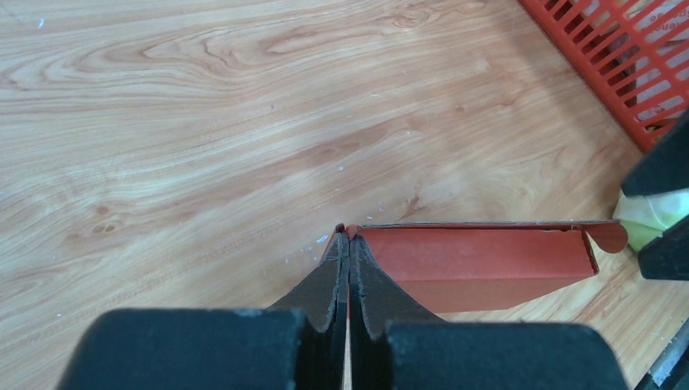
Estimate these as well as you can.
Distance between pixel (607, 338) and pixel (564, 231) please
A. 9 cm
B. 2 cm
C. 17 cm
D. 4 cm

C

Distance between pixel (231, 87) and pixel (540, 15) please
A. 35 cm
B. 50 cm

A

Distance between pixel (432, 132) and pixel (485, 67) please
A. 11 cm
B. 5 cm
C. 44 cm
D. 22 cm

A

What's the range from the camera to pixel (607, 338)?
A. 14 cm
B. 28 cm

B

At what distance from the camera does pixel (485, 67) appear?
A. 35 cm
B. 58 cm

A

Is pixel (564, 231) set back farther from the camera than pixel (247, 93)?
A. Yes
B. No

B

